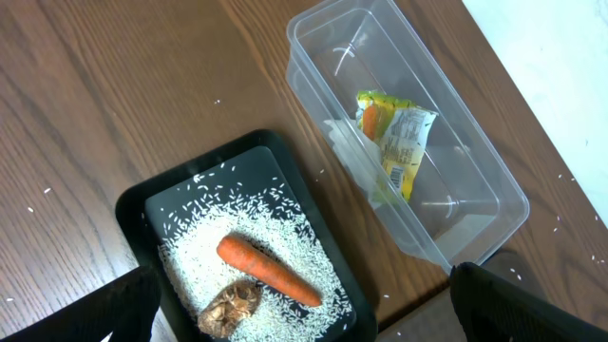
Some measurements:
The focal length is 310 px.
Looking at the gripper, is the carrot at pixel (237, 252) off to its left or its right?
Left.
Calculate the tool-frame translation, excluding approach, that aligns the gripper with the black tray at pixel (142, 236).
Left 17.8 cm; down 13.9 cm.
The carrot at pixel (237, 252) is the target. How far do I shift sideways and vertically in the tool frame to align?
Left 7.3 cm; down 15.2 cm.
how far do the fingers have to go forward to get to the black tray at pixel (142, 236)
19.9 cm.
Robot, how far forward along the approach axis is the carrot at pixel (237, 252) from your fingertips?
18.9 cm.
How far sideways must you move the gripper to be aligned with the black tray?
Left 17.8 cm.
